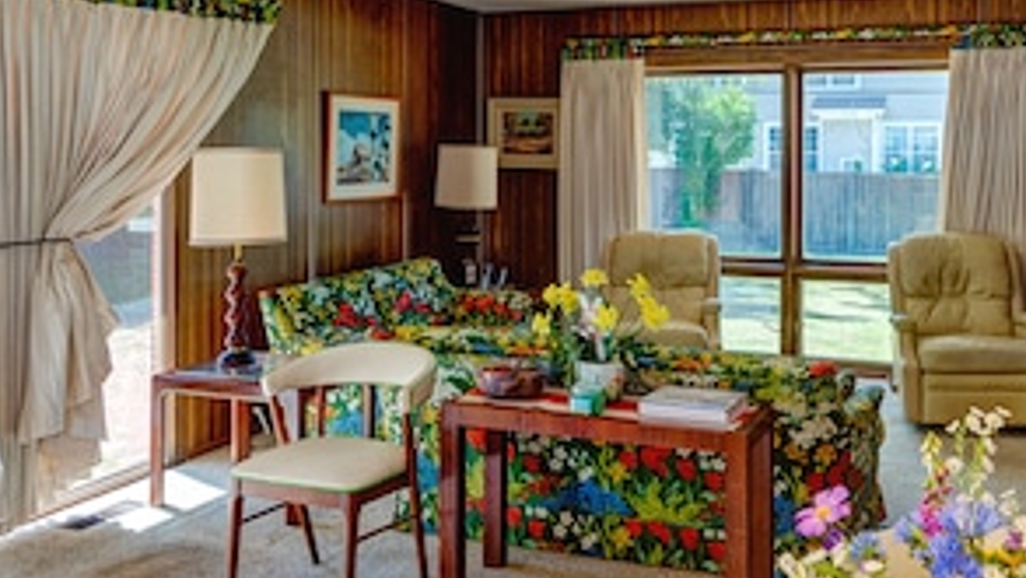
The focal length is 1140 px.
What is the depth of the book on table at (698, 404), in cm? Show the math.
Endpoints: (637, 402), (746, 410)
Real size ≈ 32.5 cm
Size in the image = √((746 − 637)² + (410 − 402)²) = 109 px
Distance from the camera = focal length × real size / size in the image = 1140 × 32.5 / 109 = 339.9 cm
